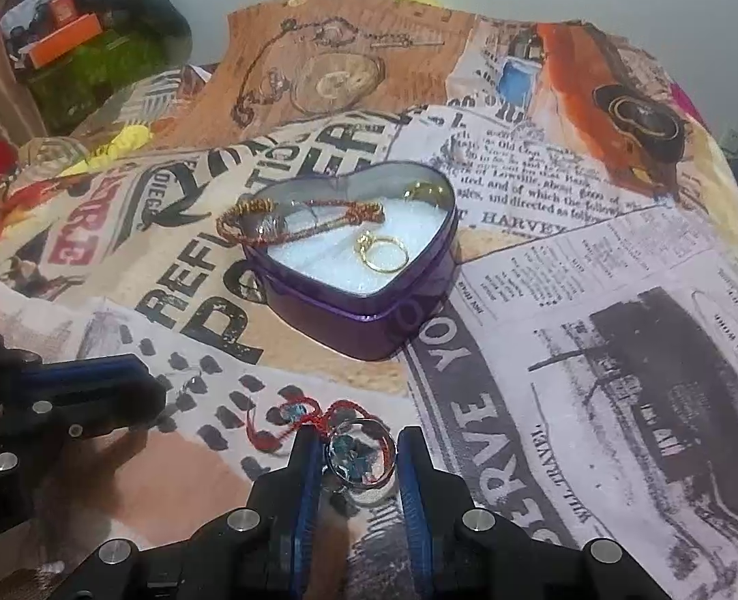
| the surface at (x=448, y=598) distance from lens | 2.4 inches. |
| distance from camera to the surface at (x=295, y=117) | 19.4 inches. |
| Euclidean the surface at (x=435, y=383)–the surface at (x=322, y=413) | 1.7 inches. |
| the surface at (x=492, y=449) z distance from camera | 5.2 inches. |
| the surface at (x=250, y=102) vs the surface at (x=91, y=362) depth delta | 15.5 inches. |
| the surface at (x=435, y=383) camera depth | 6.0 inches. |
